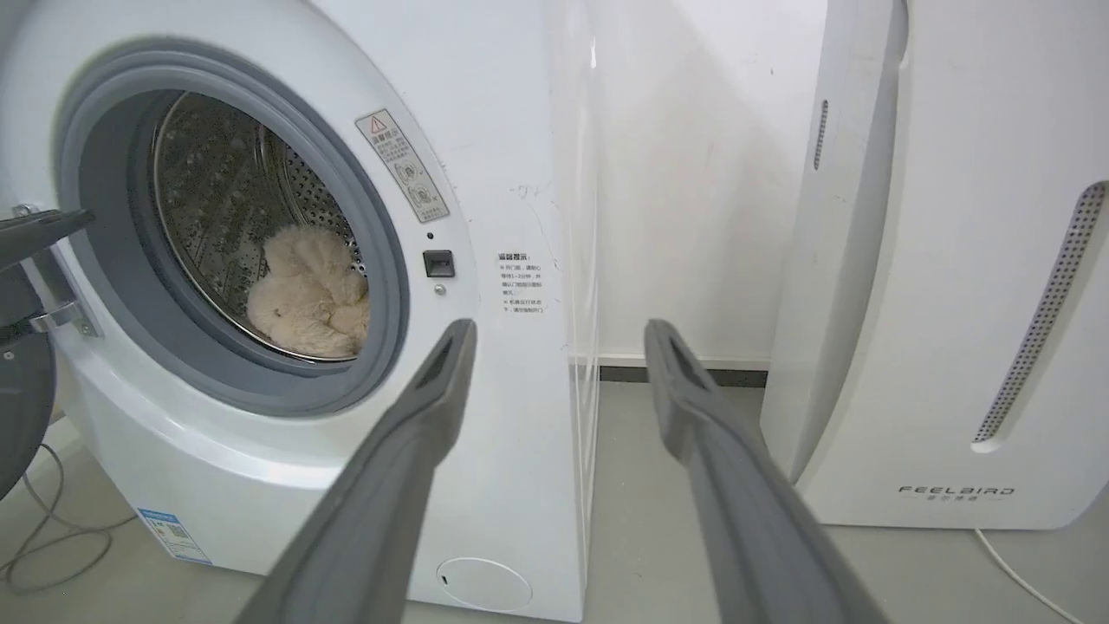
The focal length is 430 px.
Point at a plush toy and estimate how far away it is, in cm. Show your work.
Position in the image: (306, 302)
Edge pixels: (297, 352), (330, 231)
Size in the image = sqrt((330 - 297)^2 + (352 - 231)^2) = 125 px
Physical size ≈ 16.1 cm
Depth = focal length * physical size / size in the image = 430 * 16.1 / 125 = 55.4 cm
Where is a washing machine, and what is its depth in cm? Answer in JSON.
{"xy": [413, 126], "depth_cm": 28.3}
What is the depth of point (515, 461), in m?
0.39
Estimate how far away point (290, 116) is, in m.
0.29
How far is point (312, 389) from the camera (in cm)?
42.7
